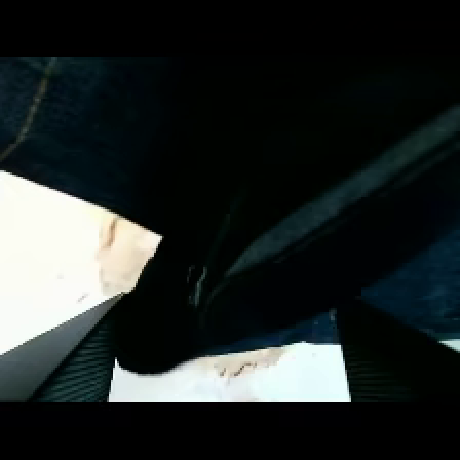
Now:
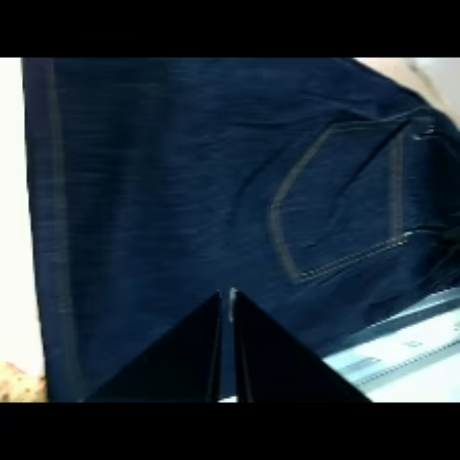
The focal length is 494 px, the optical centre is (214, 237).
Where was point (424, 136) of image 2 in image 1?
out of view
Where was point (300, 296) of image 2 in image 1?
out of view
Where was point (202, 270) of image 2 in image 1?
out of view
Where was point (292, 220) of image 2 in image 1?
out of view
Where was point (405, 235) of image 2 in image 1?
out of view
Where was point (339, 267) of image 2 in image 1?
out of view
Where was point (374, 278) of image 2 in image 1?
out of view
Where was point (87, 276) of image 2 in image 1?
out of view
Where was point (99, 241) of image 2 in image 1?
out of view
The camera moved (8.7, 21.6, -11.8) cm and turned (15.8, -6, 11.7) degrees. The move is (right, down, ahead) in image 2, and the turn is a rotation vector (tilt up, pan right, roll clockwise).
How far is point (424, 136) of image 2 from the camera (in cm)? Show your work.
Same point in image 1: out of view, so can't triangulate
Estimated depth ≈ 44.3 cm
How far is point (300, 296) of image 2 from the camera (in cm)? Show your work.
Same point in image 1: out of view, so can't triangulate
Estimated depth ≈ 38.2 cm
